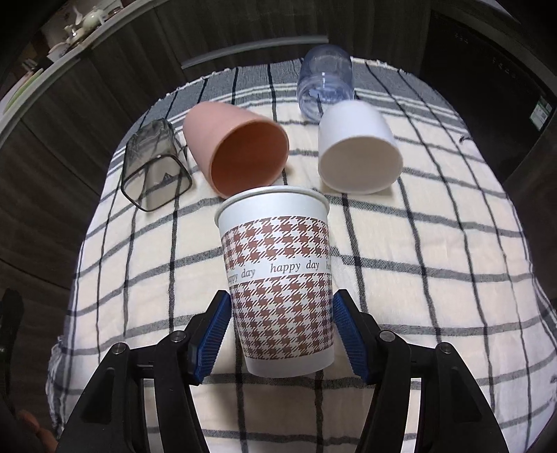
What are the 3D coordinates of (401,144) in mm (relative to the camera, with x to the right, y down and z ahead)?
(134, -107, 197)

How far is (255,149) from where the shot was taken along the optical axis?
0.591ft

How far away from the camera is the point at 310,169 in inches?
7.72

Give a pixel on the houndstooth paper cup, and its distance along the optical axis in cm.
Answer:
[279,279], 9.6 cm

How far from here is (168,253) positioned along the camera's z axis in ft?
0.591

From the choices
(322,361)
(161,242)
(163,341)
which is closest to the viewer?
(163,341)

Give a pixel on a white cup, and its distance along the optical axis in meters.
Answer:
(359, 153), 0.137 meters

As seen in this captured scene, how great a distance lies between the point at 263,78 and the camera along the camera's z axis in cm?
28.8

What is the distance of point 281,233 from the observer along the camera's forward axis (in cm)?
9.9

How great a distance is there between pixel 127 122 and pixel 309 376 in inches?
48.10

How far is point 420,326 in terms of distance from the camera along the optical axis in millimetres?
128

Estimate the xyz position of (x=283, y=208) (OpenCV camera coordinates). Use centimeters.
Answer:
(0.1, -1.5, 10.0)

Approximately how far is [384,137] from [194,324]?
157 mm

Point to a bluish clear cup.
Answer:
(326,82)

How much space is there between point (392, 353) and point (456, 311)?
12.3 cm

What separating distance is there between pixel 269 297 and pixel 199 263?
10.1cm

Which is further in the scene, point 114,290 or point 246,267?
point 114,290

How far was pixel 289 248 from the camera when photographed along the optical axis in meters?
0.098

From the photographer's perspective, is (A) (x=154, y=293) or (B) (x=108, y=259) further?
(B) (x=108, y=259)

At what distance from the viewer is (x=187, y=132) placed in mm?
175
